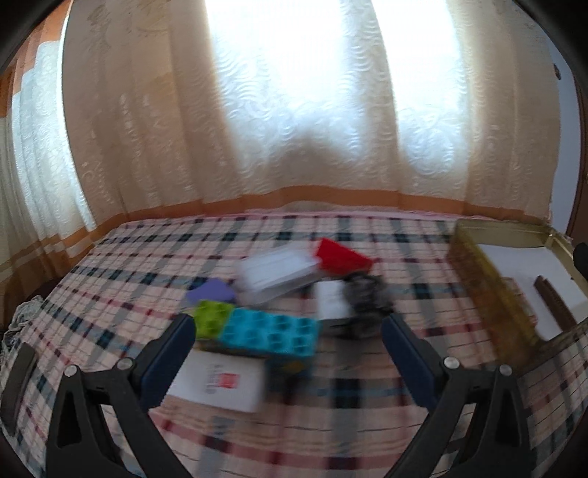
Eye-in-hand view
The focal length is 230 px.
**From the camera, how far is the white flat box seen at (278, 274)?
Options: 14 cm | 22 cm**
22 cm

**Can you tell how far the white card seen at (217, 380) is from the camera?
Options: 12 cm | 7 cm | 4 cm**
12 cm

**Need to know the nearer one: the red block seen at (341, 255) or the green brick seen at (213, 317).
Options: the green brick | the red block**
the green brick

